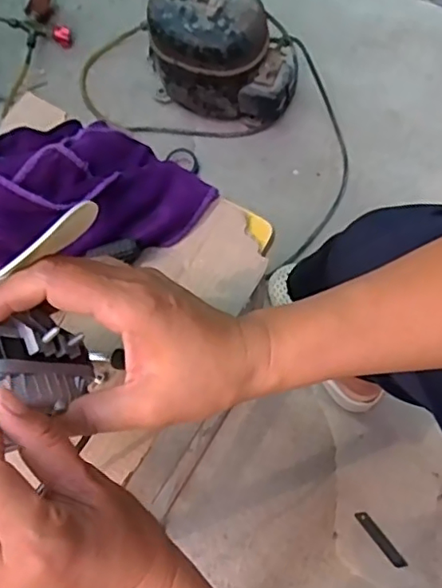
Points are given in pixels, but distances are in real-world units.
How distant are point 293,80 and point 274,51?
2.17 inches

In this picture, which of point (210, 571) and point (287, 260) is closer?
point (210, 571)

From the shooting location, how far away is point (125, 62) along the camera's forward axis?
109.8cm

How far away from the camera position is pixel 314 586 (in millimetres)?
755

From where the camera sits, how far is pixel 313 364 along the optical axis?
0.317 metres

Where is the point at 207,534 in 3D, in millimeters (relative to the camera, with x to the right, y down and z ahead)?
(-19, 349, 791)

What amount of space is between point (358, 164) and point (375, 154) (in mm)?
34

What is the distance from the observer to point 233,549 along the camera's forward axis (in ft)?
2.580

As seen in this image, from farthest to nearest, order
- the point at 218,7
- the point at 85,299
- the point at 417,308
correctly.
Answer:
the point at 218,7 → the point at 417,308 → the point at 85,299

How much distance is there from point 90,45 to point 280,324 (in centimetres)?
100.6

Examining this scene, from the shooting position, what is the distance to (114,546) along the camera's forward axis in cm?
24.9

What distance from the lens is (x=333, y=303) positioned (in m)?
0.339

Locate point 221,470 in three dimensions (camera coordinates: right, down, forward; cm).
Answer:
(0.1, 26.3, 82.2)

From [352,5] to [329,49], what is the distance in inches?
4.32

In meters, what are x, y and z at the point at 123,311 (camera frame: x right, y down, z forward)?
(-0.047, 0.010, 0.283)

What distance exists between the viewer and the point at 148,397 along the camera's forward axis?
289mm

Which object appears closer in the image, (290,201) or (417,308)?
(417,308)

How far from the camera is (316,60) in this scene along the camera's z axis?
1.024 metres

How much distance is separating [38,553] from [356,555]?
66.5cm

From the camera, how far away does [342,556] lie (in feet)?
2.524

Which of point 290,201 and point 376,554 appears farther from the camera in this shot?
point 290,201

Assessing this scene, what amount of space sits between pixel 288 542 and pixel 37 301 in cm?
64.7

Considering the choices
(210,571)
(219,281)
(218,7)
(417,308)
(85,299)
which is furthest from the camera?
(218,7)
